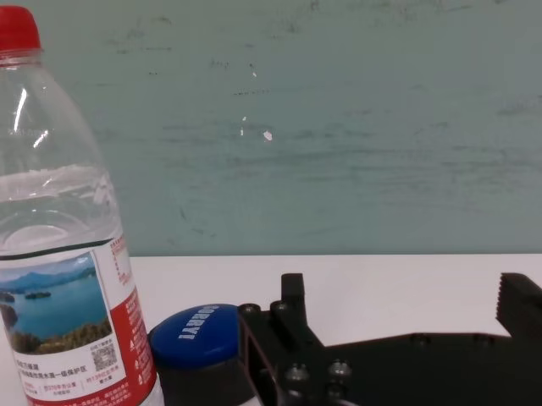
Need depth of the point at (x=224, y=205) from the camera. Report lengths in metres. I'd say 0.535 m.
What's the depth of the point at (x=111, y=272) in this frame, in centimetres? 23.7 cm, roughly.
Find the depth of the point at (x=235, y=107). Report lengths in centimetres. It's about 49.4 cm away.
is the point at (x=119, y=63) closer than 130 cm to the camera yes
